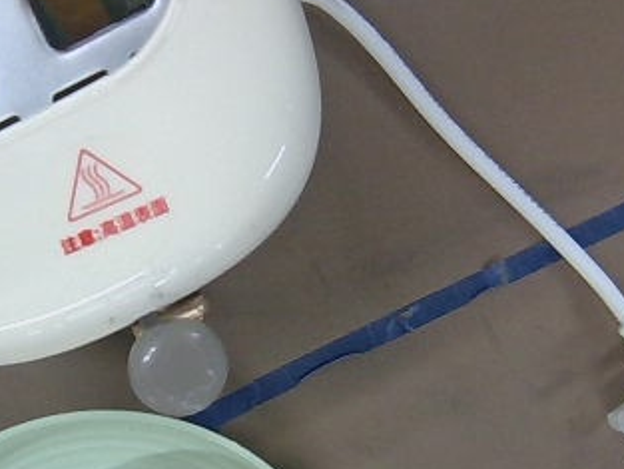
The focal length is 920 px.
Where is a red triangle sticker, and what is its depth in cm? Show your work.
Location: (100, 182)
Endpoints: (75, 184), (134, 194)
Size in the image = √((134 - 75)² + (194 - 184)²) = 60 px
Actual size ≈ 1.3 cm
Distance = focal length · actual size / size in the image = 920 · 1.3 / 60 = 19.9 cm
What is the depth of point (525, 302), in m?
0.364
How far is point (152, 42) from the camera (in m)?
0.201
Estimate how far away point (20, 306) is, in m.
0.209
